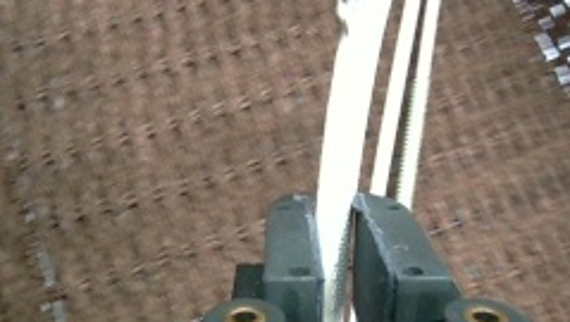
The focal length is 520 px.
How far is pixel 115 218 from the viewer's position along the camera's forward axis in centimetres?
19.8

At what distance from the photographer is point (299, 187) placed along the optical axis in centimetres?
21.4

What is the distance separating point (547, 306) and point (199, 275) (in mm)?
144

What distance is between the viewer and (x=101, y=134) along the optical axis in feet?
0.690

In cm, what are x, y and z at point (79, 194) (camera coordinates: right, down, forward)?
(-7.9, 1.3, 20.0)

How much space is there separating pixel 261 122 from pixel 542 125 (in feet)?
0.438

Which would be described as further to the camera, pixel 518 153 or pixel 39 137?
pixel 518 153

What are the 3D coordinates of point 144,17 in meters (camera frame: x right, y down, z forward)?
(-0.062, -0.062, 0.233)

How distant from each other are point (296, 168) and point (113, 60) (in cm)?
9.0

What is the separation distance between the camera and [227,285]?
7.61 inches

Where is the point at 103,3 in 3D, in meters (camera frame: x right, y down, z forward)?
(-0.079, -0.069, 0.233)

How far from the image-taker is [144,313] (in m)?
0.185

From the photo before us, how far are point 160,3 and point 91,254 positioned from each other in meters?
0.116

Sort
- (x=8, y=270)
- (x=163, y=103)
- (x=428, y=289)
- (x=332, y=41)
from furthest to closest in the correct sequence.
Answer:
1. (x=332, y=41)
2. (x=163, y=103)
3. (x=8, y=270)
4. (x=428, y=289)

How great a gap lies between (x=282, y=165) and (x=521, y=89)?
0.409 feet

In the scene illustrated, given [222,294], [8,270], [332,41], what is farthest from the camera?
[332,41]

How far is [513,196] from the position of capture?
22.8cm

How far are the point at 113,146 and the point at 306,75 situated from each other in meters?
0.089

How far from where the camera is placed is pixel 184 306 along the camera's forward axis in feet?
0.616

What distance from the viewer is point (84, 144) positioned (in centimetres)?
20.8

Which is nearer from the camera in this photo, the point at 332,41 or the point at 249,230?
the point at 249,230

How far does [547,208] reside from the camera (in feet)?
0.748

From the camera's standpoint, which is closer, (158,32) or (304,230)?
(304,230)
